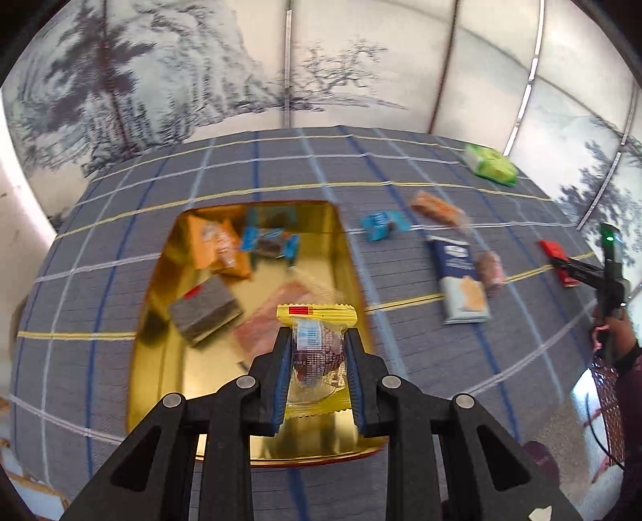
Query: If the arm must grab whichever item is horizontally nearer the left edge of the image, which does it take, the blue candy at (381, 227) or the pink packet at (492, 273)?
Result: the blue candy
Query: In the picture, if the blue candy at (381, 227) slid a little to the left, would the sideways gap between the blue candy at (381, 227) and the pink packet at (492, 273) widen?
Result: yes
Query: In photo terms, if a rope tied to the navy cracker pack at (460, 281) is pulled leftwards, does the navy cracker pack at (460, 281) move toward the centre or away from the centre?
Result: toward the centre
